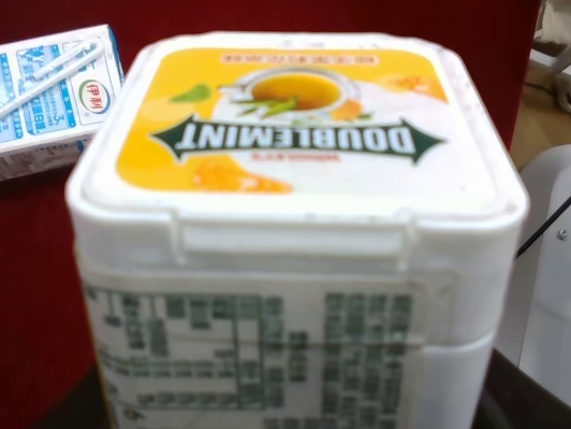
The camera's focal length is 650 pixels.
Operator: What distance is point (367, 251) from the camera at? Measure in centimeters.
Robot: 6.3 cm
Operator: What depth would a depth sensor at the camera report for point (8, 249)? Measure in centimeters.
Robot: 36.9 cm
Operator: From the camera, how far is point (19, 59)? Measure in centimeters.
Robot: 35.6 cm
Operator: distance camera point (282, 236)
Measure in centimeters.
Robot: 6.2 cm
